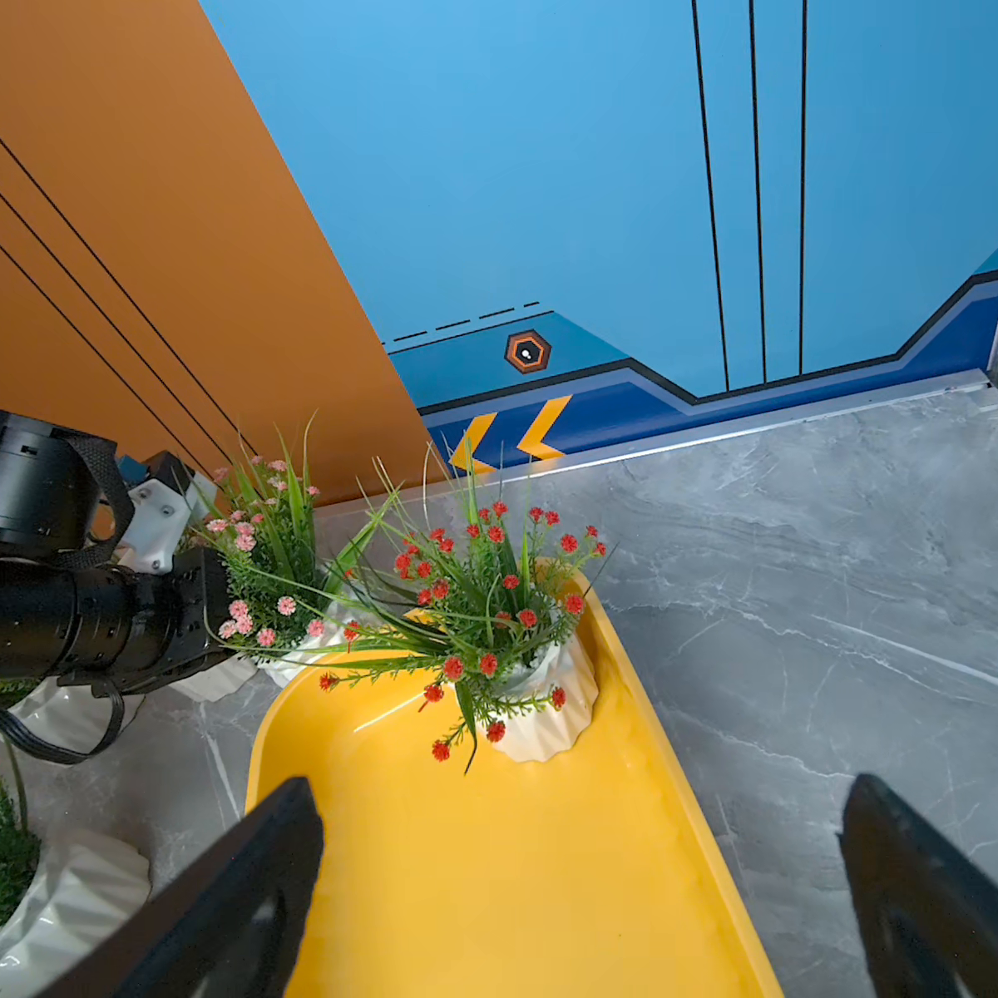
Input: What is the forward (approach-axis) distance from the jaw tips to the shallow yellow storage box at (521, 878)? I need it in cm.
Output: 14.6 cm
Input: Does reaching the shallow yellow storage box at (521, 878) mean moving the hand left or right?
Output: left
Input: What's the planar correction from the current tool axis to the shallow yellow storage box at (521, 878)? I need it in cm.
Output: 3.7 cm to the left, then 26.9 cm down
